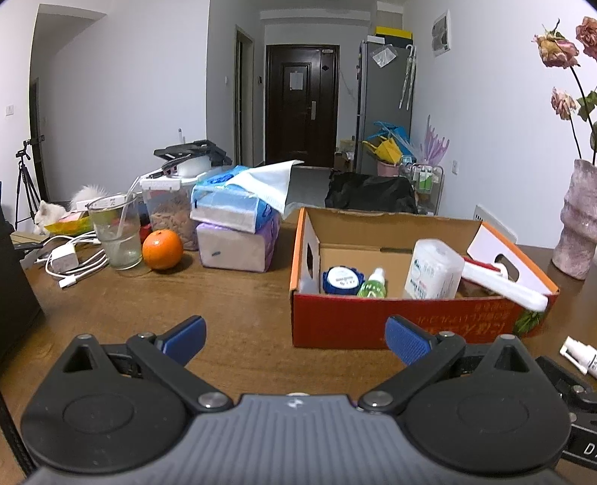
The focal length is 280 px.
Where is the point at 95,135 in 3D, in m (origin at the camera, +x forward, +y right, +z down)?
(2.392, -2.277, -1.220)

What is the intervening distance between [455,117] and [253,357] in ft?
6.296

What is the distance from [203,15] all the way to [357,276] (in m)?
2.777

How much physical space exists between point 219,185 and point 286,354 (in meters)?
0.225

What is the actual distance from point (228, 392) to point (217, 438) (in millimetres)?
199

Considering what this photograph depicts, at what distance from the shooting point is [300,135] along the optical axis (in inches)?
171.43

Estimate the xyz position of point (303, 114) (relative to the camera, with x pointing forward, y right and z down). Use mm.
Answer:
(4200, 81, -2049)

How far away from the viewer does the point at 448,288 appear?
267 millimetres

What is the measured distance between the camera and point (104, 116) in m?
2.297

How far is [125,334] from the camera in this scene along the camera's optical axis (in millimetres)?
263

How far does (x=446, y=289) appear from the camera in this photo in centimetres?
26.7

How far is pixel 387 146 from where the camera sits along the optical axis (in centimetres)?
235.1

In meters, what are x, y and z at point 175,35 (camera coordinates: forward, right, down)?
(1.934, -1.145, -1.959)

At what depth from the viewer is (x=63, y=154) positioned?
2519mm

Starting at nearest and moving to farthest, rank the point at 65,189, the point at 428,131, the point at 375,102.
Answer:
the point at 428,131, the point at 375,102, the point at 65,189

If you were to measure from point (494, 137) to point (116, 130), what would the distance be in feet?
10.618

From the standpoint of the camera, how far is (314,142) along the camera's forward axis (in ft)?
14.360

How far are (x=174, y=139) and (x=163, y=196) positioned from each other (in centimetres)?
241.0

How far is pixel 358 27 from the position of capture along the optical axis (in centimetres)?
339.8

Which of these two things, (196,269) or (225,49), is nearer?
(196,269)

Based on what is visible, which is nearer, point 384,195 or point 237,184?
point 237,184

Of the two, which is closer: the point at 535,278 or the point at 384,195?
the point at 535,278

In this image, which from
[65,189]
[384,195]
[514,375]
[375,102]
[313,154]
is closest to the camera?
[514,375]
